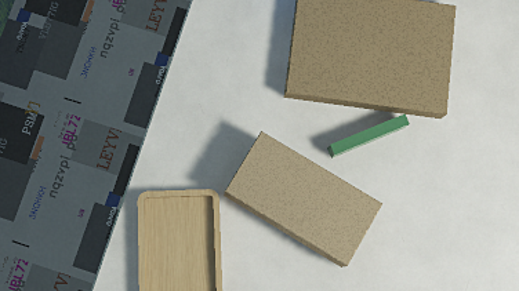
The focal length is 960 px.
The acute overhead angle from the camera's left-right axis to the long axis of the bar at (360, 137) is 23 deg.
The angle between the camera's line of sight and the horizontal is 81 deg.
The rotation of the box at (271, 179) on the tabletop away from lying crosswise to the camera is 31 deg.
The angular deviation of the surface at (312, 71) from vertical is 90 deg.
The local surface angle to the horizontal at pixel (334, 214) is 0 deg.
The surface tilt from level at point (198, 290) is 0 deg.
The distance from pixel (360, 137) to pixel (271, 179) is 4 inches.
